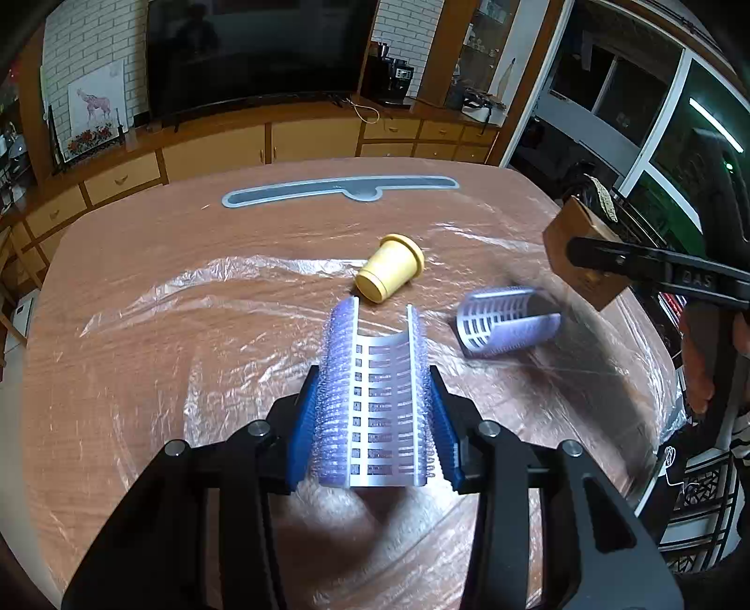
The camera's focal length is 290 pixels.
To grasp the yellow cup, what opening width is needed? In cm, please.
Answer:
Approx. 2.7 cm.
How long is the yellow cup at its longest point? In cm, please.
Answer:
Approx. 4.7 cm.
